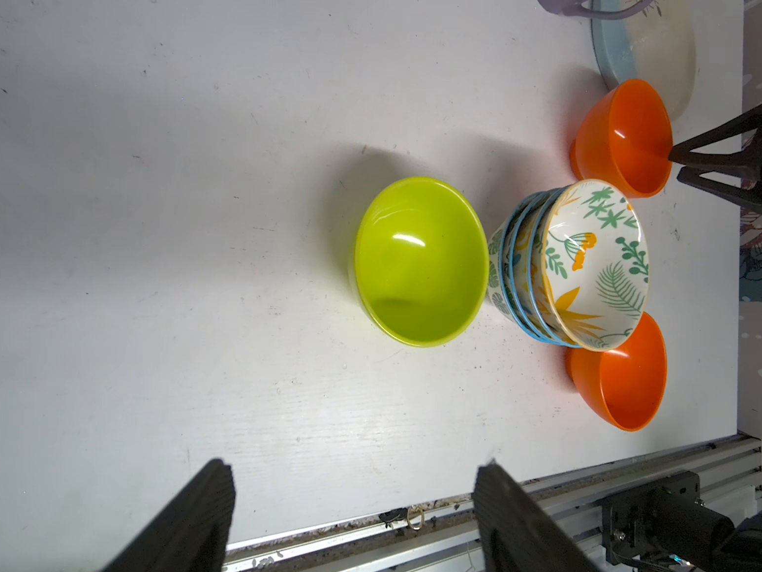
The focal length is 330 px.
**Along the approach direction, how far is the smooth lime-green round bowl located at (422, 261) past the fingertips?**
About 0.193 meters along the axis.

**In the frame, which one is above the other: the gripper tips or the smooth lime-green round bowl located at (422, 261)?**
The smooth lime-green round bowl located at (422, 261) appears above the gripper tips in the frame.

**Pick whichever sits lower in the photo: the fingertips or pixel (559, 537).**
Pixel (559, 537) is lower in the photo.

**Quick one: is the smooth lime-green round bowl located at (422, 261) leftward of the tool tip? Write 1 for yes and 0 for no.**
0

